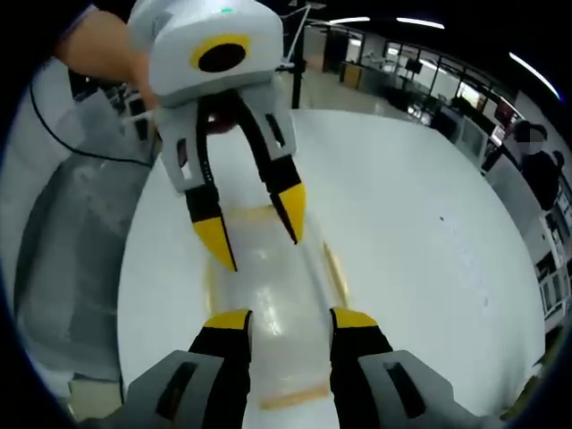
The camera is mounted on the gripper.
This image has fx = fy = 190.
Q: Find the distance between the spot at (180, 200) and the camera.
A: 29 centimeters
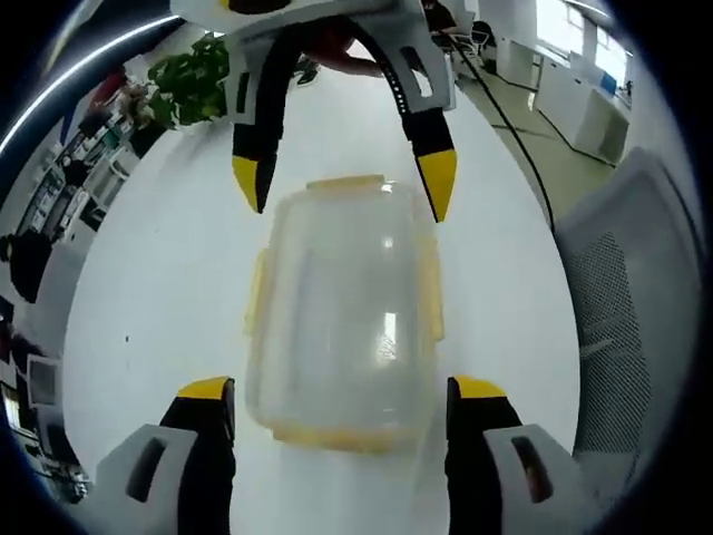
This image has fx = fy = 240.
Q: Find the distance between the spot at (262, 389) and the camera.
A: 18 centimeters
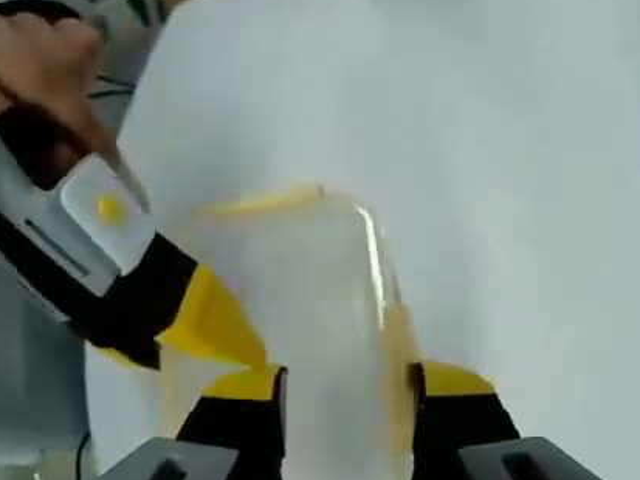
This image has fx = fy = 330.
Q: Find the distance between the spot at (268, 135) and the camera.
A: 26 centimeters
